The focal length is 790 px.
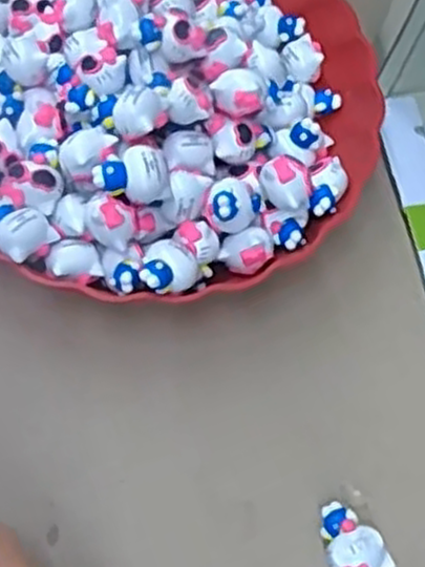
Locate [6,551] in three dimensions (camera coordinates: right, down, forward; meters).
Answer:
(-0.076, 0.099, 0.295)

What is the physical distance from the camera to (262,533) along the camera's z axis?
36.6 cm

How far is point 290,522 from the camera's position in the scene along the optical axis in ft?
1.214

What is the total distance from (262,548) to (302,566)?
19 millimetres

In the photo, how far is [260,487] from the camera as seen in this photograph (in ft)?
1.233

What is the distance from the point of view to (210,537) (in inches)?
14.36

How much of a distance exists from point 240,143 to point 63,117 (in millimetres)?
88

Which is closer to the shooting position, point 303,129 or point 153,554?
point 153,554

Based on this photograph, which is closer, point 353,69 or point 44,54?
point 44,54

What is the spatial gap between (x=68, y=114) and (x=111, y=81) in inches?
1.09

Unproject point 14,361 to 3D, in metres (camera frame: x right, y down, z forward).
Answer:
(-0.098, 0.039, 0.389)

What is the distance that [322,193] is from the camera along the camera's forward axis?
392 millimetres

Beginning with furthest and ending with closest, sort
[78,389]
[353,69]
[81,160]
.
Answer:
[353,69]
[78,389]
[81,160]

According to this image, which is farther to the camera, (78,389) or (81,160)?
(78,389)

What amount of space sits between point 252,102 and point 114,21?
0.255 ft

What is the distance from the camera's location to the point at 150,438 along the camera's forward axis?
0.382 metres

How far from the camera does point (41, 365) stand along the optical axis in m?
0.390

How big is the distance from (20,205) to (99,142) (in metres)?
0.047

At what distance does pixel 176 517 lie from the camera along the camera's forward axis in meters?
0.368

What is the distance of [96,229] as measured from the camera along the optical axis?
35.6cm

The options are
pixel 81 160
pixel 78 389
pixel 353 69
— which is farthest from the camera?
pixel 353 69

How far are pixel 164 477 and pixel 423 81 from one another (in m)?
0.264

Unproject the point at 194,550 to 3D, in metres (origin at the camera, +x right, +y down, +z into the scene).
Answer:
(-0.008, 0.120, 0.362)
